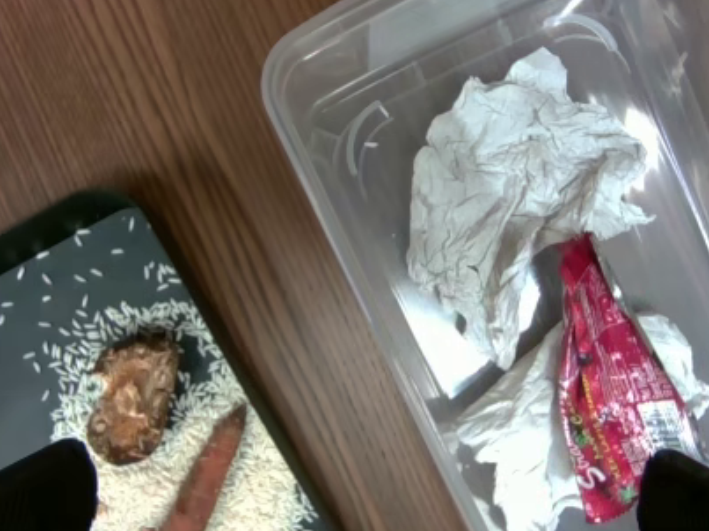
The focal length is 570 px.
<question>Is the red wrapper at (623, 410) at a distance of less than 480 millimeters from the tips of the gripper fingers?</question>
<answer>yes</answer>
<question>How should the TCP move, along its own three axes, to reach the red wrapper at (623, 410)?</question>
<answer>122 millimeters right, 108 millimeters down and 145 millimeters forward</answer>
